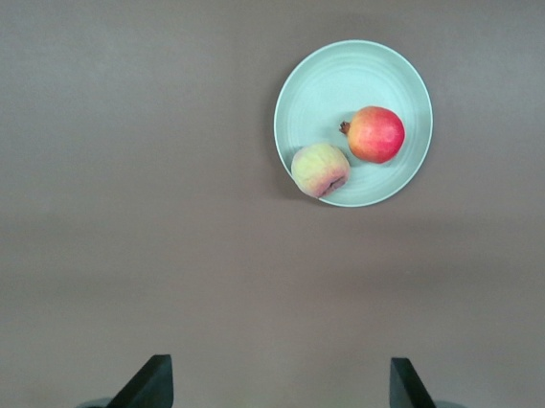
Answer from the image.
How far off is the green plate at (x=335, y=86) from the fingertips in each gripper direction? About 5.2 cm right, 22.1 cm up and 38.5 cm forward.
